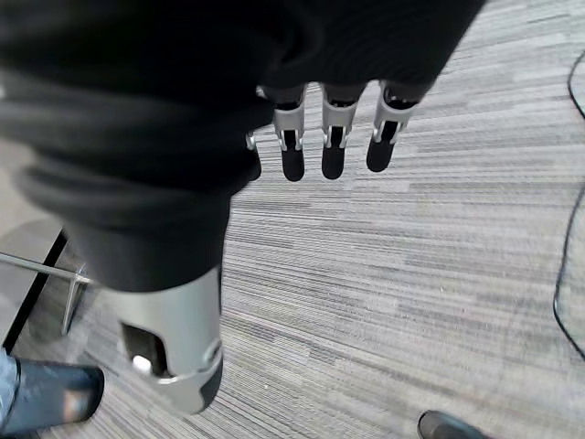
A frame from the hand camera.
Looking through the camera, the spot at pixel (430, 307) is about 60.2 centimetres away.
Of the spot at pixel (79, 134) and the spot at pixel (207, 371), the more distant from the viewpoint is the spot at pixel (207, 371).
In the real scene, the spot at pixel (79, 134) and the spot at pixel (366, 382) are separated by 68.6 centimetres, point to point.
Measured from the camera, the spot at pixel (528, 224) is 57.1 centimetres away.
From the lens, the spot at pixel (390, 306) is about 63.6 centimetres away.
